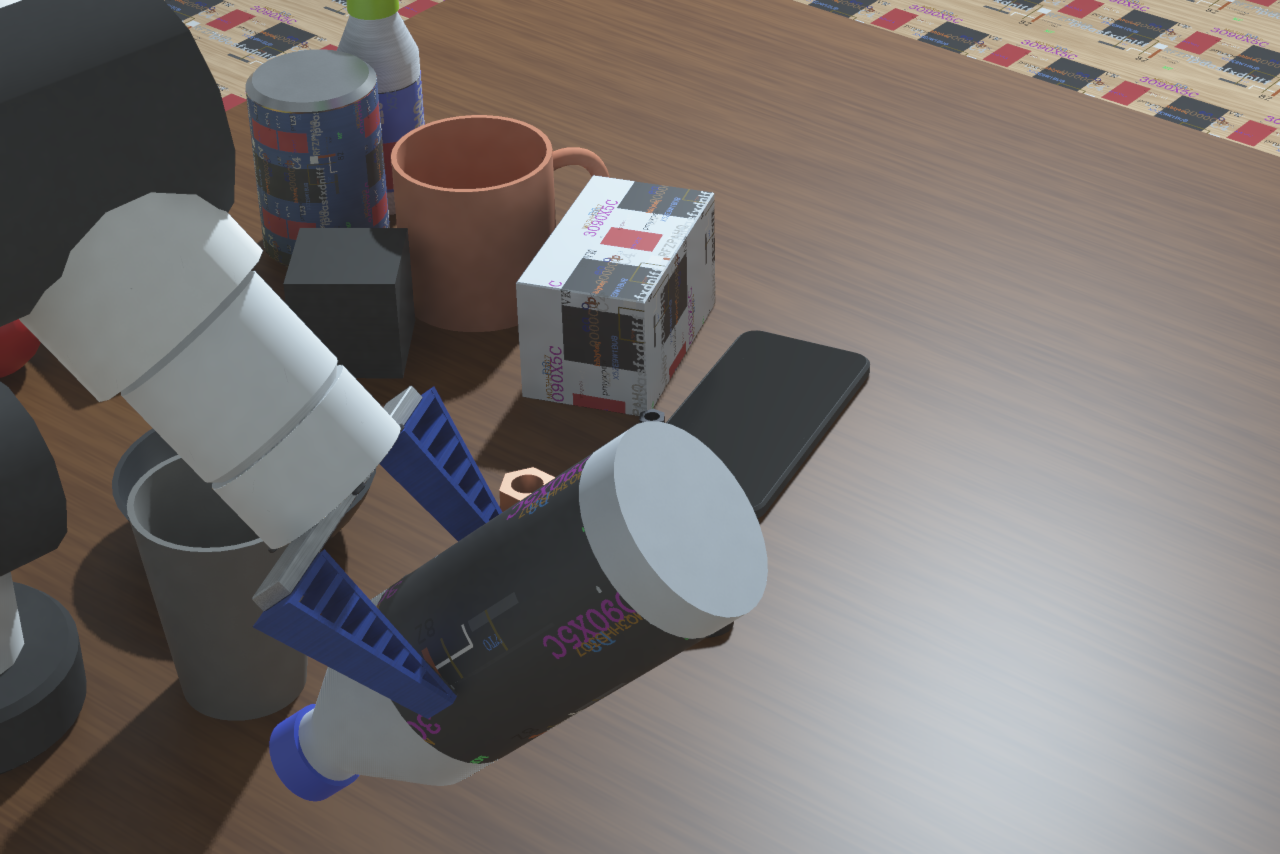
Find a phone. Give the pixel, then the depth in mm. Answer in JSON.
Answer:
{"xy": [770, 407], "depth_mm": 1448}

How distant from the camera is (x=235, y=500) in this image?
84.7 centimetres

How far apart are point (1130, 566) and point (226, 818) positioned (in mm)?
452

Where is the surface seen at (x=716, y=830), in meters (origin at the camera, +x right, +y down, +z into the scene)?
(0.033, 0.174, 1.191)

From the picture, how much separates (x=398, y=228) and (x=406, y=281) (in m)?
0.030

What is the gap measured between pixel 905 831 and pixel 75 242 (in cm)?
52.5

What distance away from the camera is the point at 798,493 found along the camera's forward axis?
1.397 metres

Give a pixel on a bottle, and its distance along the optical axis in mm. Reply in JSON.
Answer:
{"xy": [544, 614], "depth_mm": 827}

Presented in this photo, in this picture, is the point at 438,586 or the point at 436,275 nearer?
the point at 438,586

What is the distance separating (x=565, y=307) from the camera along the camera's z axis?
1435 millimetres

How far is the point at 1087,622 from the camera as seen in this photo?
1.304 metres

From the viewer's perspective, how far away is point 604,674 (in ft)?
2.751

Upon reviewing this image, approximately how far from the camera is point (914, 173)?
1.671 metres

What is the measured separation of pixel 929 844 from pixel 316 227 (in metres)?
0.575

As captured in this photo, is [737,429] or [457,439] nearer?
[457,439]

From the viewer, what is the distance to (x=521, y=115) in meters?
1.747

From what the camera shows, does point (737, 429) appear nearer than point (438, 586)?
No

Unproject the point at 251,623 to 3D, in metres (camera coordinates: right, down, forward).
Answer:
(-0.172, 0.087, 1.223)

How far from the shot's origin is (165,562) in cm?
120.3
